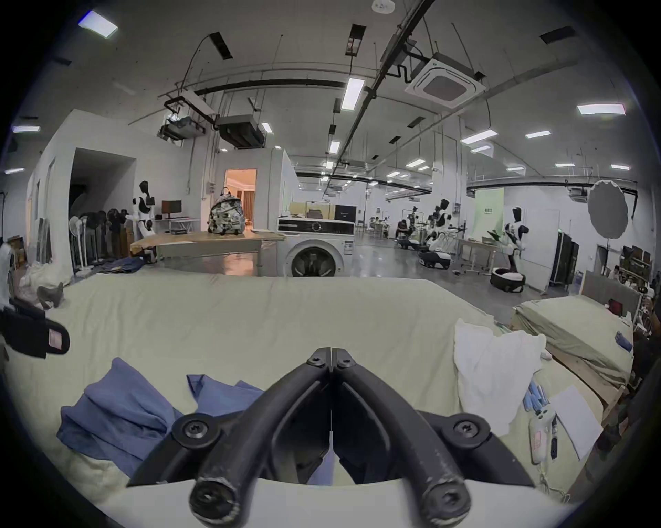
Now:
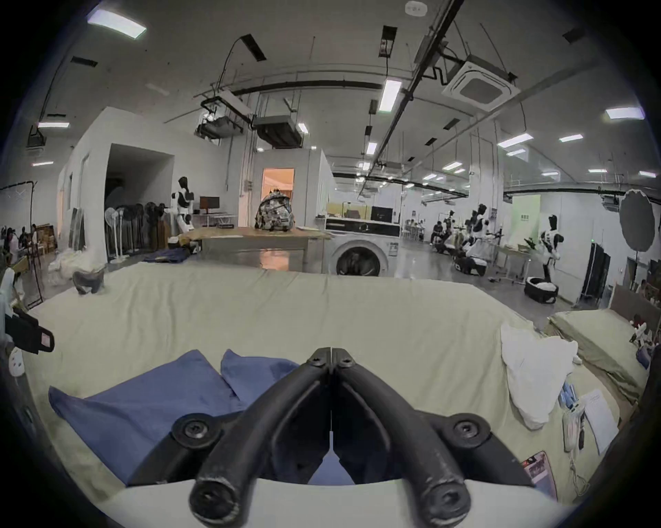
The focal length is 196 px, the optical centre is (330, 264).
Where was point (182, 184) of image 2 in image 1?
[143, 189]
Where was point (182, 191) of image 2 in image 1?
[143, 196]
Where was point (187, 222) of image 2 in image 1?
[148, 228]
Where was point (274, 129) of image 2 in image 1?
[236, 129]
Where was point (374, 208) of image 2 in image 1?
[338, 207]
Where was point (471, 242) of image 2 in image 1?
[434, 237]
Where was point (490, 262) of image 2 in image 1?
[454, 255]
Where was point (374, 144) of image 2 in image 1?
[337, 143]
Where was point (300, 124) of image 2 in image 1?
[263, 123]
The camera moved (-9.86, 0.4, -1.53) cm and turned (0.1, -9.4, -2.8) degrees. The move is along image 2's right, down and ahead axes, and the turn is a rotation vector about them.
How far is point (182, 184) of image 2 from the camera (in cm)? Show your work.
Same point in image 1: (143, 189)
Lens distortion: too large to triangulate
Depth by eye ≈ 287.2 cm
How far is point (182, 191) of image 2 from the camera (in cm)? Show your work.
Same point in image 1: (143, 196)
Lens distortion: too large to triangulate
Depth by eye ≈ 289.5 cm
